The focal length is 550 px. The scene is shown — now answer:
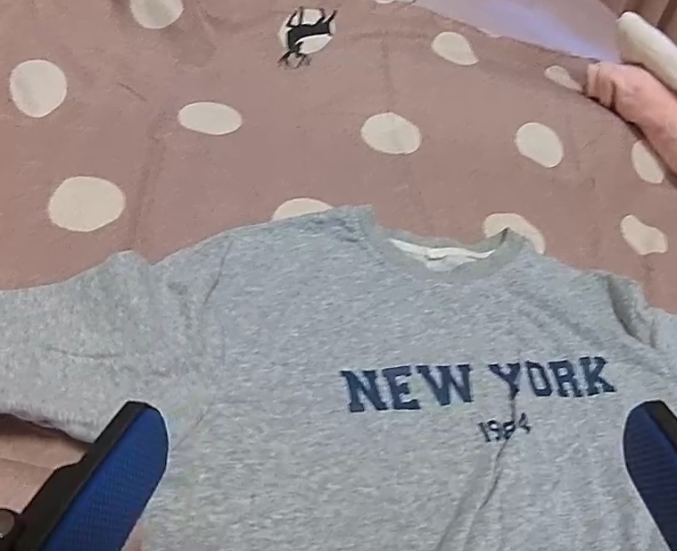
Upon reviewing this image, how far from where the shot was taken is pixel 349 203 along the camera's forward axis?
0.500 metres

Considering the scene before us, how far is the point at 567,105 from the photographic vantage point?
68.3 centimetres

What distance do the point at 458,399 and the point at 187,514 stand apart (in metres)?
0.191

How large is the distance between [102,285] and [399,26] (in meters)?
0.521

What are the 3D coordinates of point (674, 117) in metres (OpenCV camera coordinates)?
(0.460, -0.217, 0.632)

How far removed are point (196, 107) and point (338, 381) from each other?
35.2cm

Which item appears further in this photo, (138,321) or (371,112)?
(371,112)

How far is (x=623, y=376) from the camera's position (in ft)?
1.284

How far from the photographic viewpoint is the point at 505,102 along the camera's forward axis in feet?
2.165

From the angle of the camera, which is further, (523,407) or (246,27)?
(246,27)

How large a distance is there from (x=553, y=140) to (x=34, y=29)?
644mm

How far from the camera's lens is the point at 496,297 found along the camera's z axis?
43.6cm

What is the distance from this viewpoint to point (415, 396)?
0.354 m

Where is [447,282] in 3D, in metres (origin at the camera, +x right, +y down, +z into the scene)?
(0.088, 0.006, 0.440)

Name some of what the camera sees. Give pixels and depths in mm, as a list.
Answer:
- grey sweatshirt (401, 471): 308 mm

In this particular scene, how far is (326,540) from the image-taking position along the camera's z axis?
0.875 feet

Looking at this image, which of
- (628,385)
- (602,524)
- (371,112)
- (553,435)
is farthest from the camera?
(371,112)

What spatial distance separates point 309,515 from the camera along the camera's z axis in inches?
10.86
